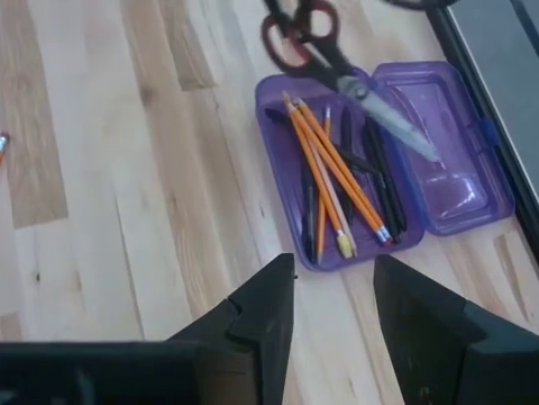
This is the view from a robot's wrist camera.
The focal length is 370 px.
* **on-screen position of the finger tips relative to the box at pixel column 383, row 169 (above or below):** Below
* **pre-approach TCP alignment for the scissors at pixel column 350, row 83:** Right: 3.0 cm, then up: 4.4 cm
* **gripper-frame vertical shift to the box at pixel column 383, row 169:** Down: 5.3 cm
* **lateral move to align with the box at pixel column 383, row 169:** Right: 8.4 cm
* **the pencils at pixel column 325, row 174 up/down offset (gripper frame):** Down: 5.2 cm
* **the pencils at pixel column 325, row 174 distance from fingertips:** 28.7 cm
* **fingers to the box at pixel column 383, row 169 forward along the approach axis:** 30.9 cm
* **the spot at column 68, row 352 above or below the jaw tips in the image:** Below
